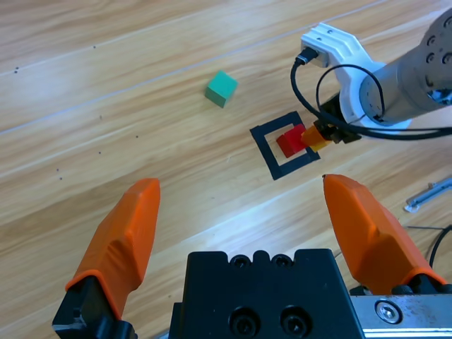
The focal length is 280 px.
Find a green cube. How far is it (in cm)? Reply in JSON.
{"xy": [220, 88], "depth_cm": 47.2}
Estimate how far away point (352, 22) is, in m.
0.586
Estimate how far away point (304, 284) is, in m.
0.071
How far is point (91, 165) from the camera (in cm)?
45.9
